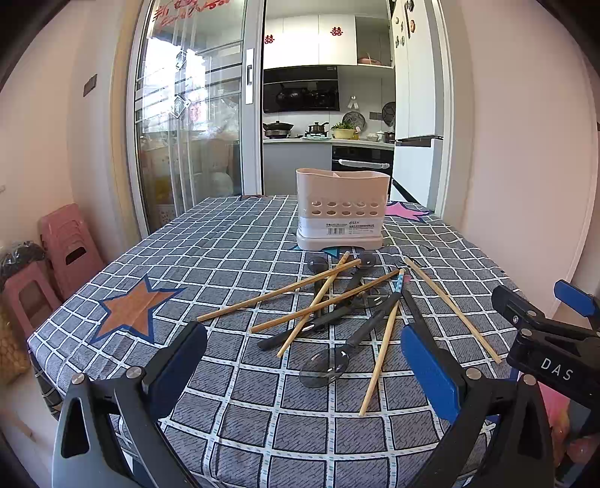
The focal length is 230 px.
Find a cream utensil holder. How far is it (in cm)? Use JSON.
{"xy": [340, 205], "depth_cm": 36.3}
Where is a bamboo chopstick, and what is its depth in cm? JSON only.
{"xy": [273, 322], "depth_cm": 21.6}
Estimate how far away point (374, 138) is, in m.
2.03
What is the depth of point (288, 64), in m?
1.70
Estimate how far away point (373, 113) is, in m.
2.10
